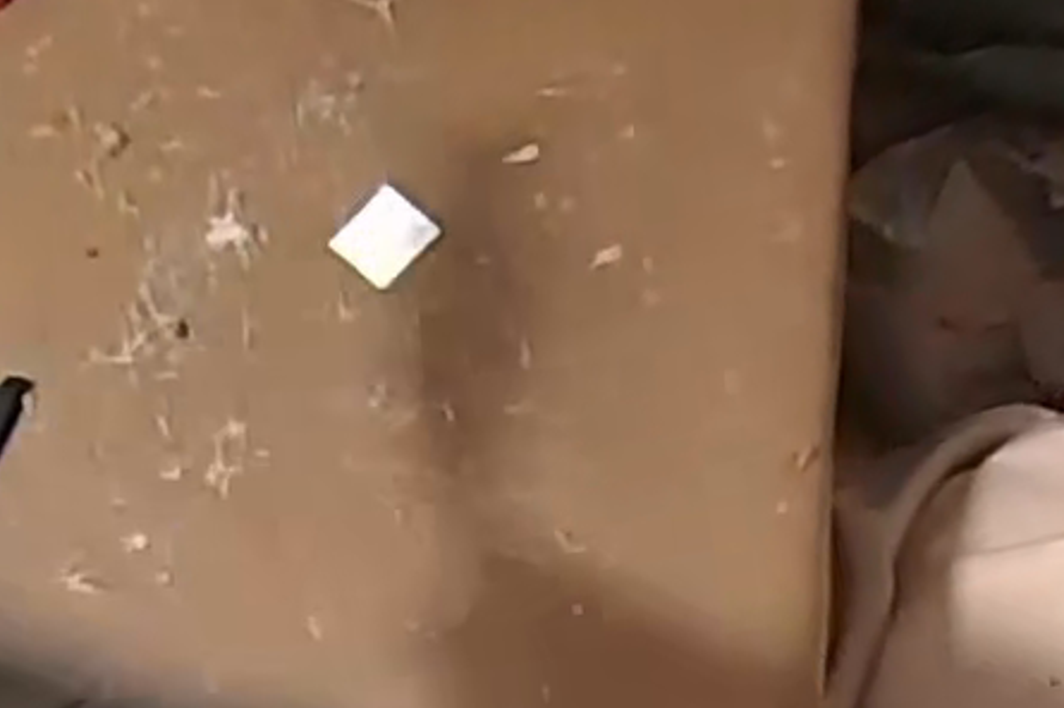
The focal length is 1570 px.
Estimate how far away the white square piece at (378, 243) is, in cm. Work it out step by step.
Edge pixels: (416, 204), (355, 271)
Real size ≈ 2.4 cm
Apparent size = √((416 − 355)² + (271 − 204)²) = 91 px
Depth = focal length × real size / apparent size = 1570 × 2.4 / 91 = 41.4 cm
